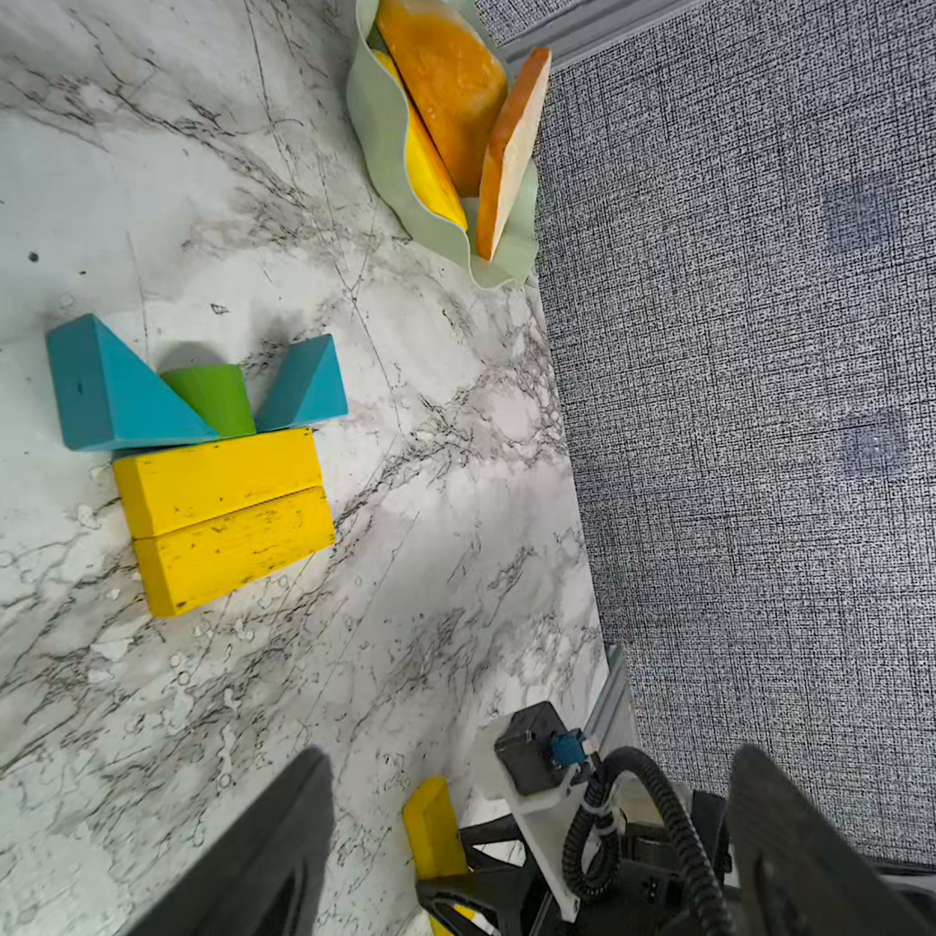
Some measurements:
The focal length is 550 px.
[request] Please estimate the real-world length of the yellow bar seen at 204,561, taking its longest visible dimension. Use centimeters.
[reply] It comes to about 8.6 centimeters.
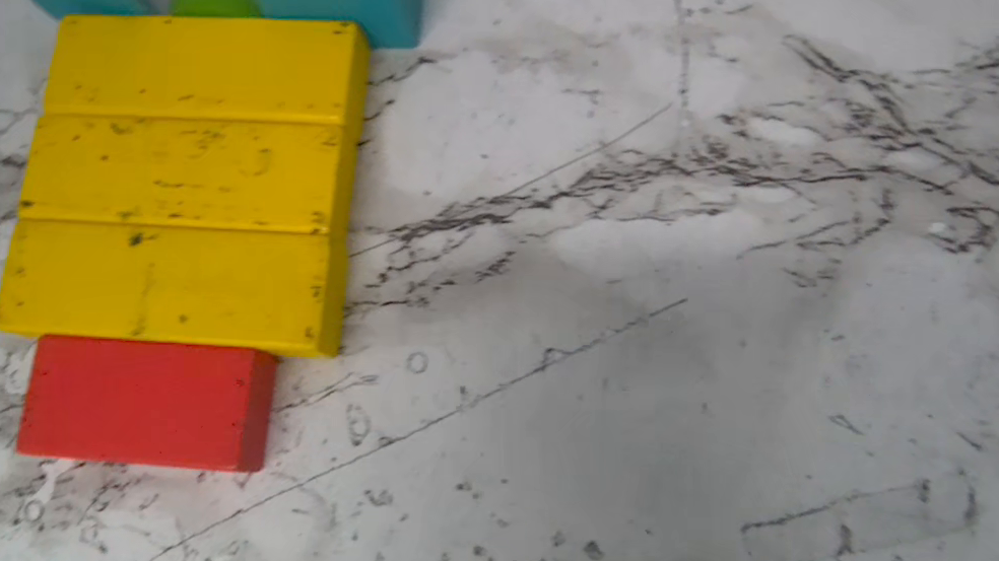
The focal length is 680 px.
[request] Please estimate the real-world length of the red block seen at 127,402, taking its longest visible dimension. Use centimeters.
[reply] It comes to about 6.4 centimeters.
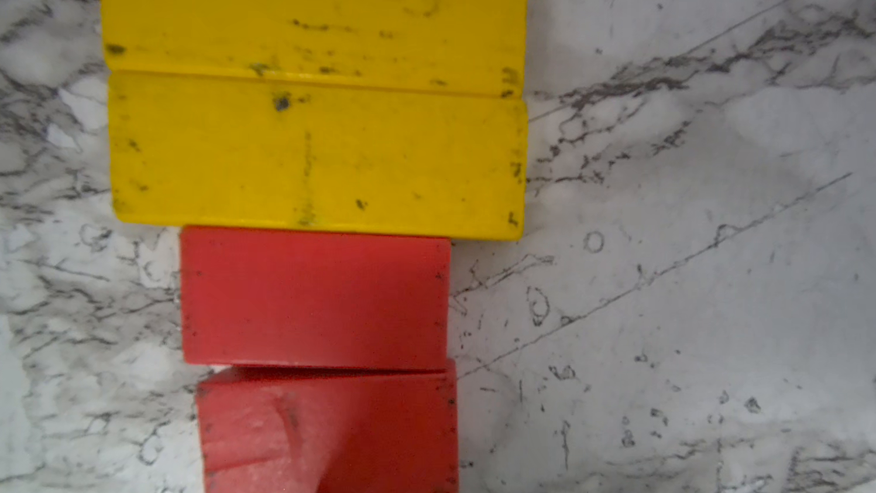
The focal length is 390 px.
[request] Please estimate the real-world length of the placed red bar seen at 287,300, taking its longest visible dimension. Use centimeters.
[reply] It comes to about 6.0 centimeters.
